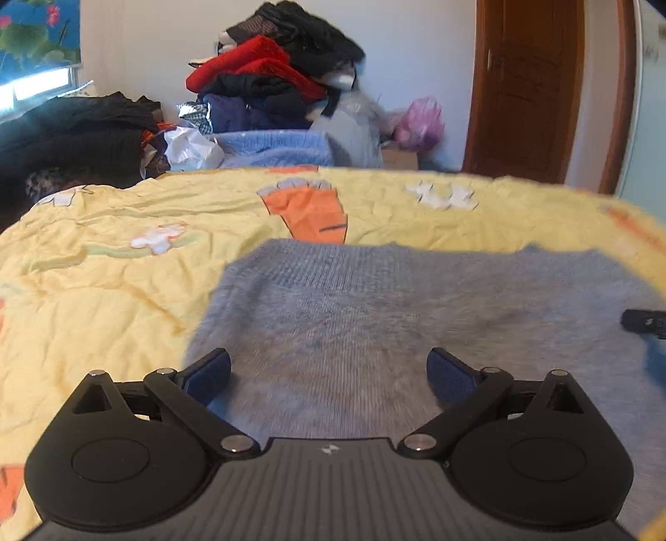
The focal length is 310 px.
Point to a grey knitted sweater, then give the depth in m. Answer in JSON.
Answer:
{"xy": [416, 316], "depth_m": 0.190}

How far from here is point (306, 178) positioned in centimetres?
41.7

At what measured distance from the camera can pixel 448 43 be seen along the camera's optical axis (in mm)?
1478

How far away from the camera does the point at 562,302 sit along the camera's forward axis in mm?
198

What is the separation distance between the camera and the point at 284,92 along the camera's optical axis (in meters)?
1.222

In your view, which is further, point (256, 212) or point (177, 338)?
point (256, 212)

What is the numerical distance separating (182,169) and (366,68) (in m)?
1.677

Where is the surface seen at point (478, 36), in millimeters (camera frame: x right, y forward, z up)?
(956, 1386, 1545)

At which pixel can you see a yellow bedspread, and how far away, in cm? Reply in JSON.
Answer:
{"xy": [104, 271], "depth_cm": 23.9}

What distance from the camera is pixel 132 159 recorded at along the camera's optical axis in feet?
1.664

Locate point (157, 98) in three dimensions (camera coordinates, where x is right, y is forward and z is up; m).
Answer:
(-1.338, 1.853, 1.383)

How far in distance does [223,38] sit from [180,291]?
1.800 metres

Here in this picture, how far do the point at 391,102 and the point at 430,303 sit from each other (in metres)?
1.984

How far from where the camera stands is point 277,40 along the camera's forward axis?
1.186m

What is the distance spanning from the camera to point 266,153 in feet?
1.815

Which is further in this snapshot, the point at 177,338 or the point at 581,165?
the point at 581,165

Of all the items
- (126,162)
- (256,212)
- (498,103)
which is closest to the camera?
(256,212)

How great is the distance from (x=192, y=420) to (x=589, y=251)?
0.391 meters

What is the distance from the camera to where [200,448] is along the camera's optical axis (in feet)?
0.179
